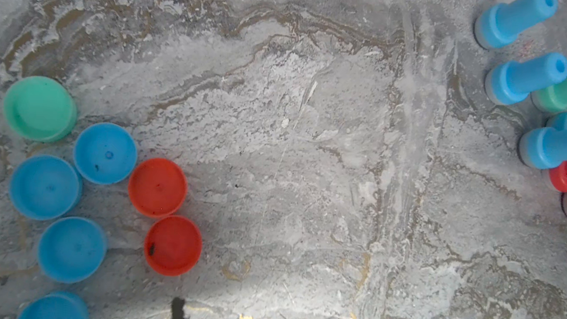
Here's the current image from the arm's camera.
If the green cap seen at (38,105) were stacked directly on top of the red cap seen at (172,246), which way would the green cap seen at (38,105) have to shift sideways in the image: left or right?
A) left B) right
Answer: B)
Suppose the red cap seen at (172,246) and a cup placed at the exact middle of the image trade positions. Which way does the red cap seen at (172,246) travel, left or right?
A) right B) left
Answer: A)
In a left-to-right mirrored copy of this picture, which half holds the green cap seen at (38,105): left or right?
A) left B) right
Answer: B)
